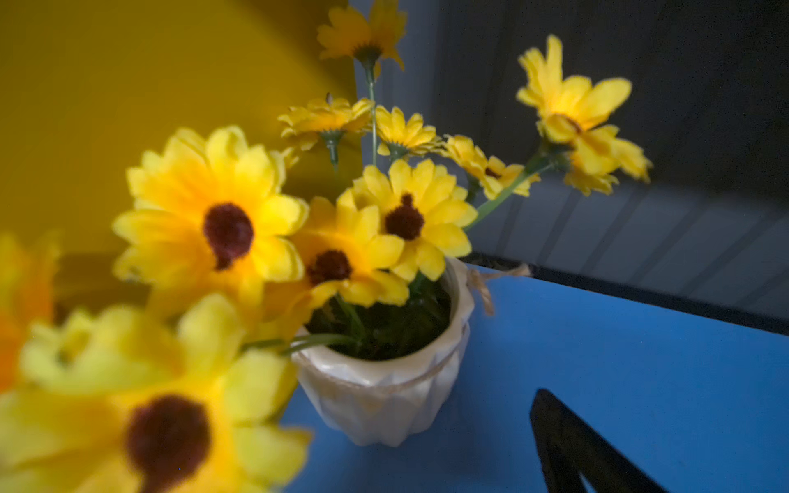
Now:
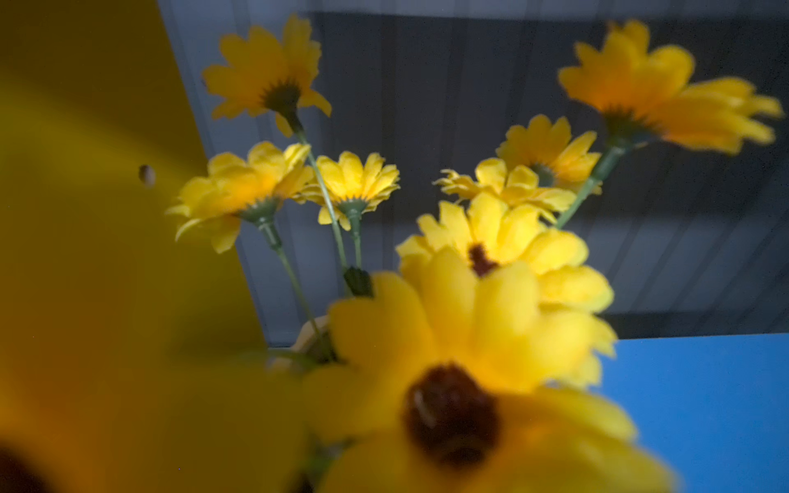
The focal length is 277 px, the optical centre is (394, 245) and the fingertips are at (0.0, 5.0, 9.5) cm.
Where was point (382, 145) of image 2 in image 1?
[483, 112]
